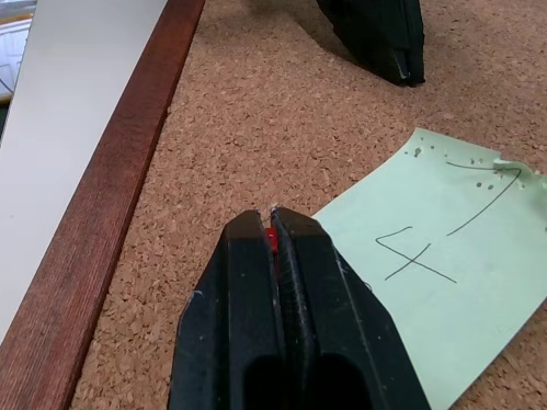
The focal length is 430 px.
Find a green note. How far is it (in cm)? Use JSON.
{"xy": [458, 300], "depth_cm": 9.8}
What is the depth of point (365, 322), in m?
0.07
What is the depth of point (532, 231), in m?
0.11
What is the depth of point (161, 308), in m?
0.10
